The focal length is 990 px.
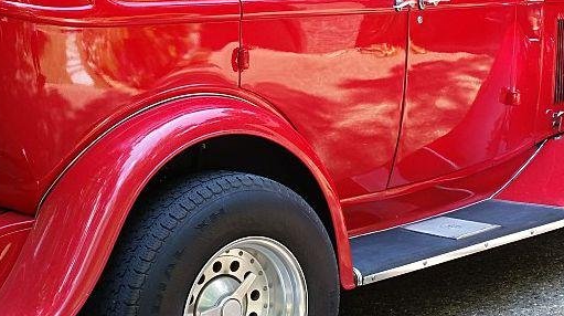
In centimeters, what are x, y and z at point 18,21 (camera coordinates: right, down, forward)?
(-72, -37, 269)

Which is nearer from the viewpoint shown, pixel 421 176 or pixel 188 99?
pixel 188 99

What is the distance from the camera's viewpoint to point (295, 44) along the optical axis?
326cm

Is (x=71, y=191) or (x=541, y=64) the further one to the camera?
(x=541, y=64)

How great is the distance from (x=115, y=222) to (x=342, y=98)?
1.10 metres

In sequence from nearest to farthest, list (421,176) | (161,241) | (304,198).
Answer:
(161,241) → (304,198) → (421,176)

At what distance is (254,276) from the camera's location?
297 centimetres

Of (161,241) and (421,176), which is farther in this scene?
(421,176)

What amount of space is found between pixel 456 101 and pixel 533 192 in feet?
1.93

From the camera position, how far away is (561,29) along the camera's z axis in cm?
447

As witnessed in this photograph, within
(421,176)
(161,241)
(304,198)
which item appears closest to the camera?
(161,241)

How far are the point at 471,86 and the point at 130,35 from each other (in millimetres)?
1634

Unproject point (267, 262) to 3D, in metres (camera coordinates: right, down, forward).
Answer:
(-0.04, 0.31, 2.98)

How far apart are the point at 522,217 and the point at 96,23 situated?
1935 millimetres

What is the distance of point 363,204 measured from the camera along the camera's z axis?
3698 mm

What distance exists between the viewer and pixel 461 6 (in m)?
3.82

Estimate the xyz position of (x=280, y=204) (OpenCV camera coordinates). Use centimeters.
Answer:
(0, 13, 289)

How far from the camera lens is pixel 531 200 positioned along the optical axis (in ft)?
13.5

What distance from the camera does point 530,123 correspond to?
4.35 m

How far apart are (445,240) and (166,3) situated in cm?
137

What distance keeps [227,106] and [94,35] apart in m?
0.47

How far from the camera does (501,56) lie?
407 centimetres

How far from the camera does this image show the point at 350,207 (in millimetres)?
3652
